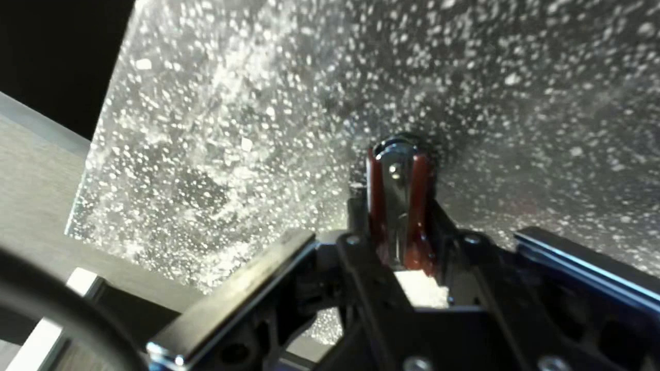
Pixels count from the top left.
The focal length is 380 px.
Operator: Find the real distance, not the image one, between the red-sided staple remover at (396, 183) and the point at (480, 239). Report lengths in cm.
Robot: It's about 4 cm.
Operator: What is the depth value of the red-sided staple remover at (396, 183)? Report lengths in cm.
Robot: Maybe 15 cm.
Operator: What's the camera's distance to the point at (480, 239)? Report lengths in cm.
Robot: Roughly 13 cm.
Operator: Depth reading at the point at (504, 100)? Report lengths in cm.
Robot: I'd estimate 14 cm.
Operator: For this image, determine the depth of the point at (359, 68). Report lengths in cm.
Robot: The point at (359, 68) sits about 14 cm away.
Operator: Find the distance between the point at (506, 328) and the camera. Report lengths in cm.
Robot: The depth is 8 cm.
